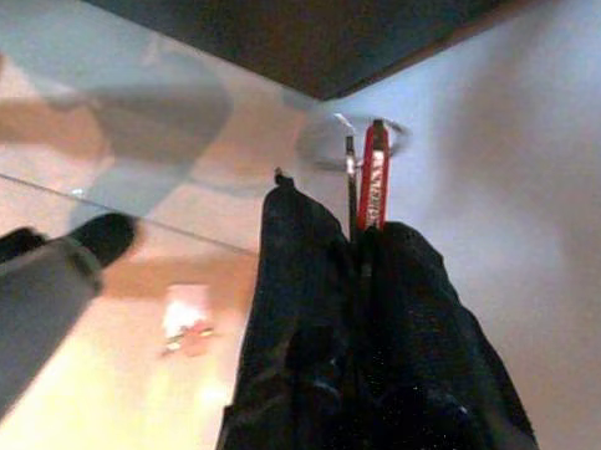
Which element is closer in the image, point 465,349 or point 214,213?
point 465,349

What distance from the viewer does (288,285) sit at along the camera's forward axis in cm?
6.8

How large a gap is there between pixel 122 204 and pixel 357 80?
1.152 feet

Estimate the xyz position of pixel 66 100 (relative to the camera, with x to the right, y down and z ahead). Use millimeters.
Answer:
(-303, -163, 641)

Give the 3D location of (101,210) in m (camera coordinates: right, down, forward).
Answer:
(-0.263, -0.020, 0.664)

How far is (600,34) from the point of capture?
0.267m

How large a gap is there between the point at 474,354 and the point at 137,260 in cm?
66.4

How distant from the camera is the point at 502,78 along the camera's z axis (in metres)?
0.345

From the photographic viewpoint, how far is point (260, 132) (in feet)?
2.318

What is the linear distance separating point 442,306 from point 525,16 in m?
0.338

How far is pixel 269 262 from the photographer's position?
2.86 inches

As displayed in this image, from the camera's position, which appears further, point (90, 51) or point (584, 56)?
point (90, 51)

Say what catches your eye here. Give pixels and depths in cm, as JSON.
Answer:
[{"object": "keys", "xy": [371, 185], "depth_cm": 9.0}, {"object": "shiny tiled floor", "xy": [66, 221], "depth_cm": 65.4}]

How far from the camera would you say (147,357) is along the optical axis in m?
0.694

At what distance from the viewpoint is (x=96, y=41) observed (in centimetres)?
63.9

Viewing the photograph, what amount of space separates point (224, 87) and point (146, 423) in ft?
1.562

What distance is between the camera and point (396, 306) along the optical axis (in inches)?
2.74

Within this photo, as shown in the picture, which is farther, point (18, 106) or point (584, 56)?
point (18, 106)
